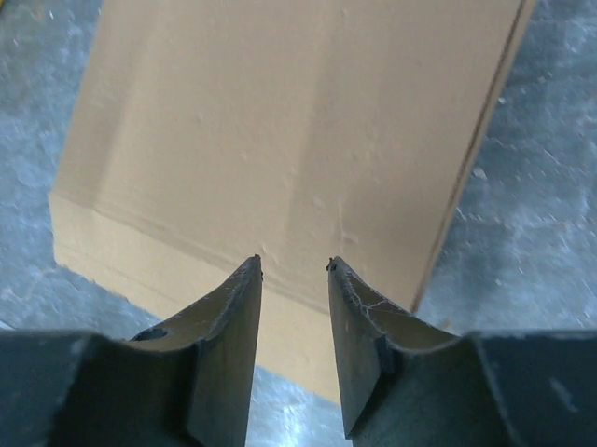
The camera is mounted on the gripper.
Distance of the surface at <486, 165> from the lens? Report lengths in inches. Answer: about 9.1 in
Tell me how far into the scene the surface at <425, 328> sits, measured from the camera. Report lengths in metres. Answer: about 0.078 m
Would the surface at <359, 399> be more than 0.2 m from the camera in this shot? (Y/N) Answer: N
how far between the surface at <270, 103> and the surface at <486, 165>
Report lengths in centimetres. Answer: about 14.2 cm
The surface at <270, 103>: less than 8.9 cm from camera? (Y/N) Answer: N
